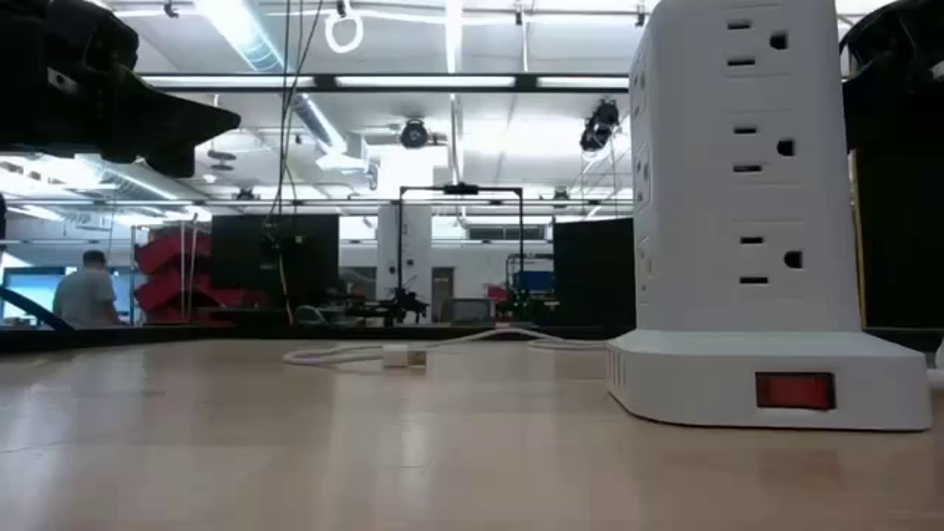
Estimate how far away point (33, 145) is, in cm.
35.6
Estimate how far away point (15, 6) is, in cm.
36.6
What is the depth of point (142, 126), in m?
0.362
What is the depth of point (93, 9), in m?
0.353
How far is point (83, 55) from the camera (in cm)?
35.5
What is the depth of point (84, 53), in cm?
35.6
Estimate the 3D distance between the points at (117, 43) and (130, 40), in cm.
1.4
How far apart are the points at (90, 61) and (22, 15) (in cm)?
7.1
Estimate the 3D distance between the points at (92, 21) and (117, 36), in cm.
2.7
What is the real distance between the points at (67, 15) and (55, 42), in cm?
7.3
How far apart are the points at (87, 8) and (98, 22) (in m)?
0.012
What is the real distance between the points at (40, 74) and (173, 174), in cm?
16.5
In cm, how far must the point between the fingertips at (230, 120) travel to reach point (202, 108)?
2.0
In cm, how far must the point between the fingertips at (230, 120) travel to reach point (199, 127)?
2.3
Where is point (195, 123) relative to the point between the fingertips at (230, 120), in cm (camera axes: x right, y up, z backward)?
-2.1, -0.6, 1.2
